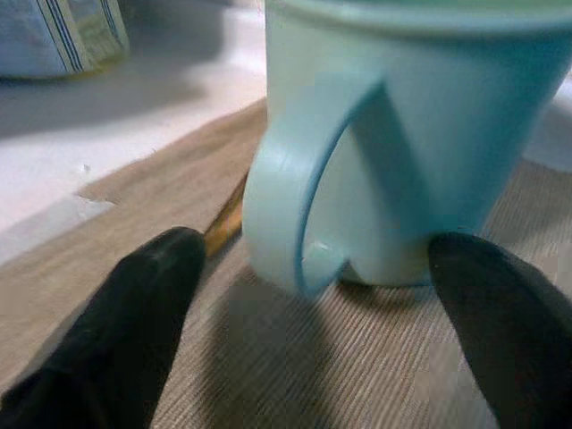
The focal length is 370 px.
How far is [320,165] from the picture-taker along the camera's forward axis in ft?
0.22

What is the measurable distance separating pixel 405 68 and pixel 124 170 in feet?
0.47

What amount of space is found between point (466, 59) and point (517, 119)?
0.083 ft

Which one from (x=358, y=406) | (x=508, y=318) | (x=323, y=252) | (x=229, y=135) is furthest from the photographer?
(x=229, y=135)

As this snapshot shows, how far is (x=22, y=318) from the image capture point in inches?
4.36

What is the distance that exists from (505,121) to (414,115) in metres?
0.02

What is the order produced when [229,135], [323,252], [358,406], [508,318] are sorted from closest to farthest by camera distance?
[508,318] → [358,406] → [323,252] → [229,135]

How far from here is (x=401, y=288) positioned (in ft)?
0.39

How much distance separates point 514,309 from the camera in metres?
0.07

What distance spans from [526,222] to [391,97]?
101mm

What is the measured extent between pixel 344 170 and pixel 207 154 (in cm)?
10.6

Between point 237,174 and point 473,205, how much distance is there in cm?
10.2

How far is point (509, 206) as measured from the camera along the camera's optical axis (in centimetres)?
14.9

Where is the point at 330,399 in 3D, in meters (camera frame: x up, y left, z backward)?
(-0.048, -0.010, -0.093)

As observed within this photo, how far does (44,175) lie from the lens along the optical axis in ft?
0.57

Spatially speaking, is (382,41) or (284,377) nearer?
(382,41)

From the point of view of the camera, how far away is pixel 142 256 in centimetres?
7.7

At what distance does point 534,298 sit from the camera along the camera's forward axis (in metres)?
0.07

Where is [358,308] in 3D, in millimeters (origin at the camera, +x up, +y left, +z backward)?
(-30, -22, -113)

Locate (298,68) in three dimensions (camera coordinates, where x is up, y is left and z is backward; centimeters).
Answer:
(3.4, -0.2, -8.4)

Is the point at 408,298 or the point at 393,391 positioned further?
the point at 408,298

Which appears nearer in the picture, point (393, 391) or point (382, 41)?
point (382, 41)

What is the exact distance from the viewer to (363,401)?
0.303 feet
